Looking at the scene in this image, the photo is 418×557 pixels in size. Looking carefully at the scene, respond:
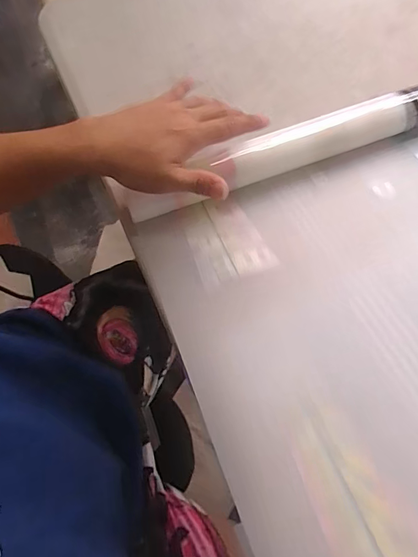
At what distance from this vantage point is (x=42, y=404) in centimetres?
37.6

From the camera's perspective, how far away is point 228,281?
16.56 inches

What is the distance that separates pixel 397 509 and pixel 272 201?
0.272 meters

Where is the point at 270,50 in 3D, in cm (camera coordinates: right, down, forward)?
(8.0, -30.1, 52.8)

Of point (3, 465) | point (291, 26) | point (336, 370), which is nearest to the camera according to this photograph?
point (3, 465)

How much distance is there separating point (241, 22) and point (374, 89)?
7.67 inches

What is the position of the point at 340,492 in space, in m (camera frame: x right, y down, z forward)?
(0.088, 0.142, 0.340)

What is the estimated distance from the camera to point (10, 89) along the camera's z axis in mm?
1447

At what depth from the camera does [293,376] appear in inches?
15.12

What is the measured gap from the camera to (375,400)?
36.5 cm

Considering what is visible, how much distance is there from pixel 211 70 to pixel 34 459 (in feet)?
1.502

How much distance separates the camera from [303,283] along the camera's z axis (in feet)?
1.338

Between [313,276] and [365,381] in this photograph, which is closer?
[365,381]

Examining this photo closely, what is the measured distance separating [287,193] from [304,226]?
0.047 m

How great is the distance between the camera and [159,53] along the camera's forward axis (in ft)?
1.700

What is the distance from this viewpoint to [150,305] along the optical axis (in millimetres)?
619

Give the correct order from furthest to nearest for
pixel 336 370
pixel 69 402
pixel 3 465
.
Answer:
pixel 69 402
pixel 336 370
pixel 3 465

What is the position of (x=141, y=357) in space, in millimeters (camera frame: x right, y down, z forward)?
(-95, 100, 603)

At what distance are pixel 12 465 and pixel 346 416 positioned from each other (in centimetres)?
24.7

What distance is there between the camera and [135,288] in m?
0.626

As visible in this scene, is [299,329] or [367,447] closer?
[367,447]

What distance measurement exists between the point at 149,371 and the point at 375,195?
0.371 meters
